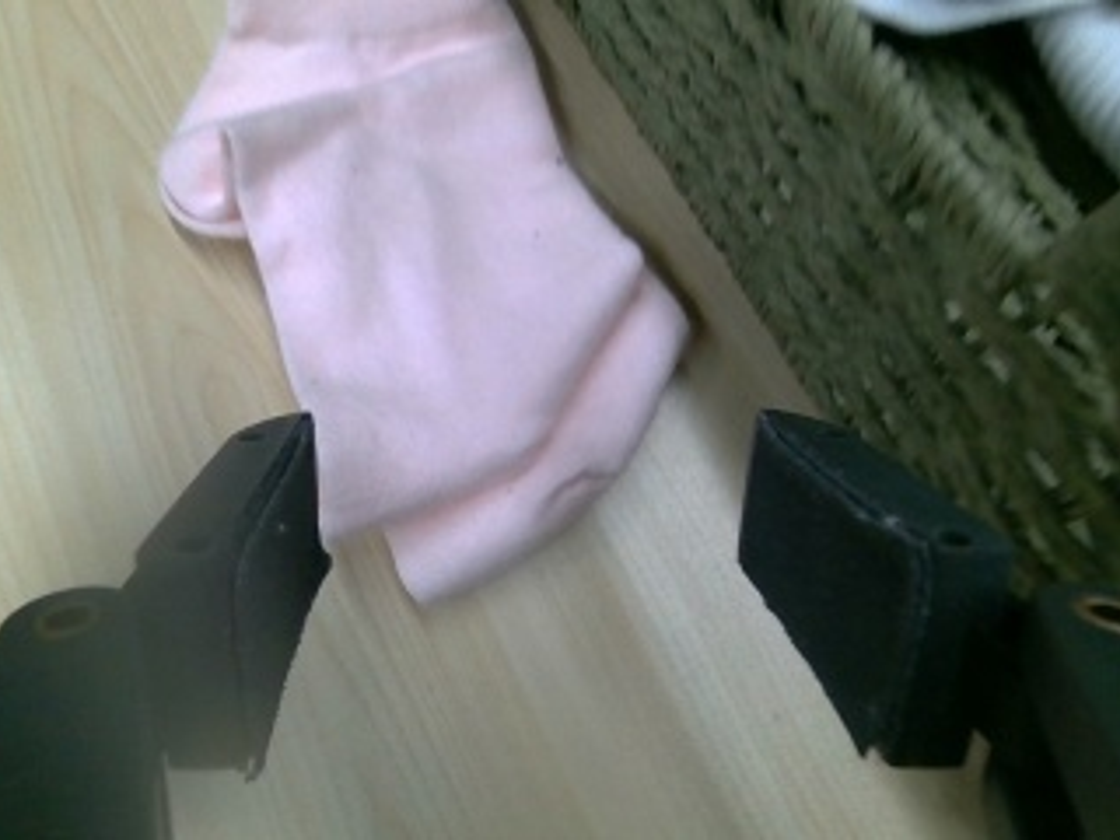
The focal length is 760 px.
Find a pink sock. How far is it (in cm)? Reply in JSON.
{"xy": [365, 148], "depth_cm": 17.9}
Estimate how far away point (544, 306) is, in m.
0.168
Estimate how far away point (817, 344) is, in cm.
15.7
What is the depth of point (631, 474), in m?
0.173
